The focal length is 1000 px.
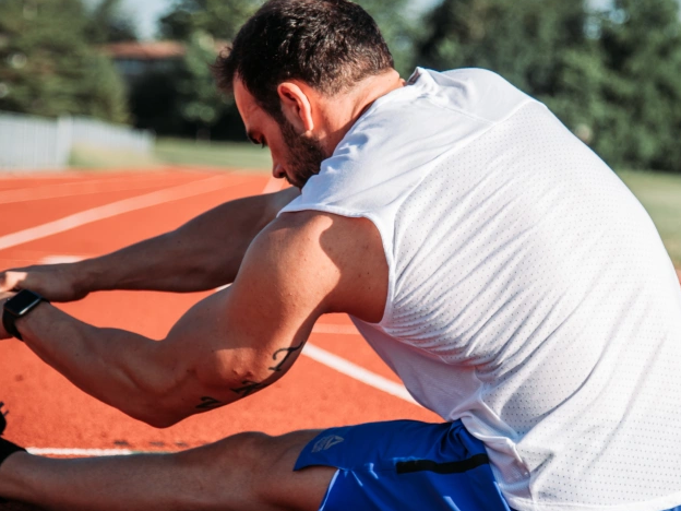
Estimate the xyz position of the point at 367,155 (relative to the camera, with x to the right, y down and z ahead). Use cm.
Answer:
(6, -22, 220)

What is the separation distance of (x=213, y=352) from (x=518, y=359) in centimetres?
72

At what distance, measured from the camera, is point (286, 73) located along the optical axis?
7.84 feet

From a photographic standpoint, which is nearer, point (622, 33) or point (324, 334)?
point (324, 334)

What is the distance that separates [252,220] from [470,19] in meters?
70.2

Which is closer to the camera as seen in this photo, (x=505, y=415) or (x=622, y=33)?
(x=505, y=415)

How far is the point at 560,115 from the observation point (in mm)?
66217

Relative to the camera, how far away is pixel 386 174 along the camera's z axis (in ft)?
7.16

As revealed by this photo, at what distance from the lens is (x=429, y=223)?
2.19 metres

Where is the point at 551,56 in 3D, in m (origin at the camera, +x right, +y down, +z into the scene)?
(14.80, -13.99, 69.42)

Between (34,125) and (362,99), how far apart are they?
35.2 m

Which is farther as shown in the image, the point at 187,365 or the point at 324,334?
the point at 324,334

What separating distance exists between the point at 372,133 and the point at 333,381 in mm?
3373

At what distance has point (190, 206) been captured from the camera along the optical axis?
795 inches

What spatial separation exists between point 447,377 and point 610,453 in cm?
43

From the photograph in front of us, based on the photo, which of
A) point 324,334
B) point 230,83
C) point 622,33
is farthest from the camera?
point 622,33

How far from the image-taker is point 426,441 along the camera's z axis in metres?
2.55

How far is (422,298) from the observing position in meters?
2.24

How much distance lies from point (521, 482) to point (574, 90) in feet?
225

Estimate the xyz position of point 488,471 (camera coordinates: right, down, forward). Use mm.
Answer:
(358, 523, 2397)

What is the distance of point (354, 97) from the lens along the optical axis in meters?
2.44

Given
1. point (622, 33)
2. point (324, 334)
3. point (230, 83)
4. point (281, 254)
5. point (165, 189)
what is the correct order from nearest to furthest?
point (281, 254), point (230, 83), point (324, 334), point (165, 189), point (622, 33)

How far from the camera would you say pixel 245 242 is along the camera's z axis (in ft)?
11.2
